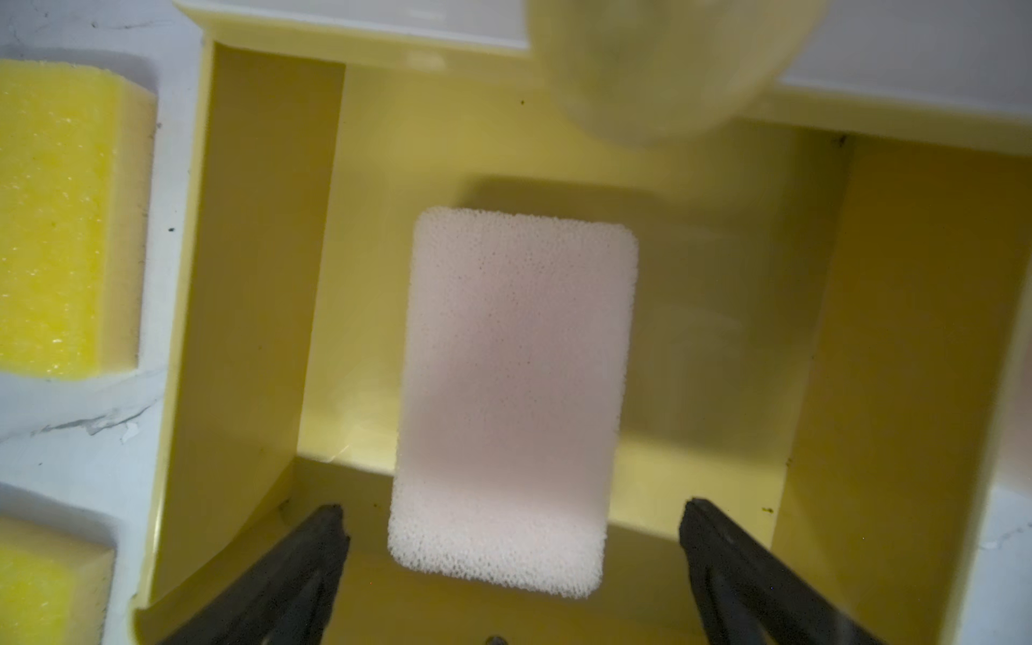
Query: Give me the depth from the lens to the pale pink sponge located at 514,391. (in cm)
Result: 11.5 centimeters.
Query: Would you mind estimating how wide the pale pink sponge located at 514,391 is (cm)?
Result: 7.1 centimeters.
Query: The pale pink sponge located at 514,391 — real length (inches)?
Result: 4.4 inches.
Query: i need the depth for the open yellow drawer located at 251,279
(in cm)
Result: 11.1 centimeters.
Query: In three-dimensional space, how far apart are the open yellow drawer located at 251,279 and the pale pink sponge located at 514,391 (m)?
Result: 0.087 meters.
